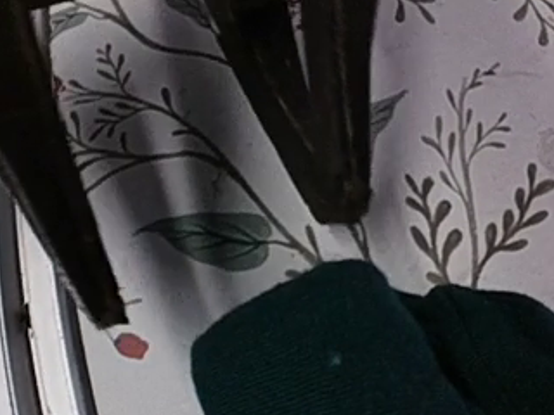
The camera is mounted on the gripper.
Which is further off, the point at (x=32, y=187) or the point at (x=317, y=261)? Tell me briefly. The more distant is the point at (x=317, y=261).
What's the as-the-crow-flies distance from the point at (x=103, y=89) to the point at (x=317, y=261)? Tell me briefly. Just about 3.3 in.
Is distance camera to the point at (x=288, y=230) smaller than 2.8 in? No
Based on this photo, what's the distance between the point at (x=289, y=296) and the point at (x=397, y=0)? Tell me briefly. Looks like 4.3 in.
Do you think the point at (x=289, y=296) or the point at (x=378, y=30) is closer to the camera? Tell me briefly. the point at (x=289, y=296)
Camera distance of the point at (x=397, y=0)? Tell me briefly. 6.4 in.
